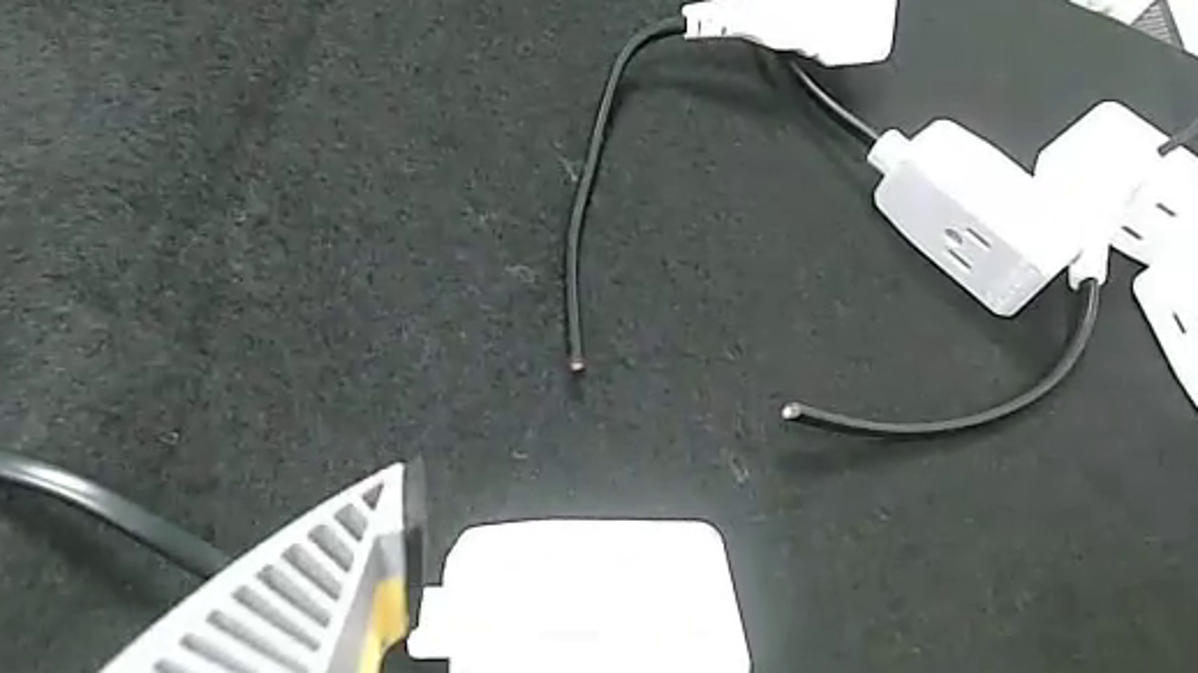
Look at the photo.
The estimated length of the plug at [956, 195] is 5.5 cm.
Out of the white rounded-corner plastic outlet block at [556, 616] and the plug at [956, 195], the one further from the camera is the plug.
